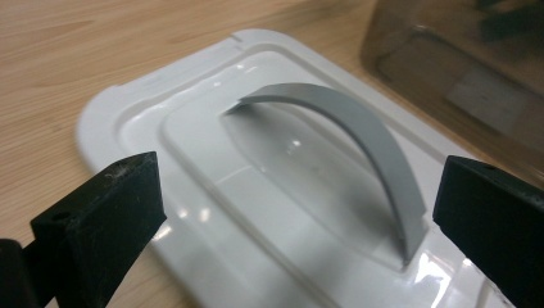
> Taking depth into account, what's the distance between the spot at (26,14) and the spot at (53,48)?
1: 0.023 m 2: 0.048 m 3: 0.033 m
2
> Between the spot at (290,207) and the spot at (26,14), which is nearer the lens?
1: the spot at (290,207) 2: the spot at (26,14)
1
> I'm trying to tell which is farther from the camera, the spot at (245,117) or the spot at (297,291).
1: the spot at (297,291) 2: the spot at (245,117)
2
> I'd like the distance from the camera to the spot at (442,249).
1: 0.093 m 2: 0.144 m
2
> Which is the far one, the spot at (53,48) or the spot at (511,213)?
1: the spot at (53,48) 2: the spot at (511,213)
1
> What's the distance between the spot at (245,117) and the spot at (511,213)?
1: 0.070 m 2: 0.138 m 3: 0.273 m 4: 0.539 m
2
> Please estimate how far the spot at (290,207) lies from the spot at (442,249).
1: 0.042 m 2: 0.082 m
2
